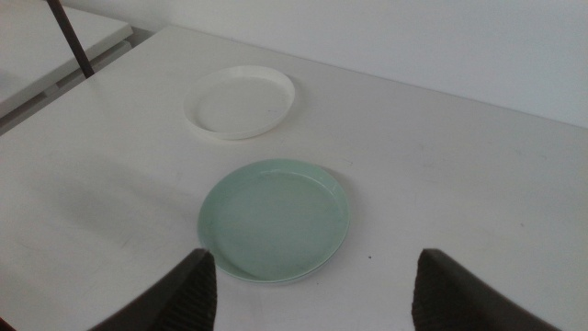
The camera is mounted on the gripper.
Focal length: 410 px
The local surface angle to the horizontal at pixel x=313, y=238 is 1 degree.
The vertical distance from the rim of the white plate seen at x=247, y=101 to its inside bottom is 1.3 centimeters.
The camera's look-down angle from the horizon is 45 degrees.
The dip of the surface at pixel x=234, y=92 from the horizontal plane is 1 degree.
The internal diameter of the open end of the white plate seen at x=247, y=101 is 16.9 centimeters.
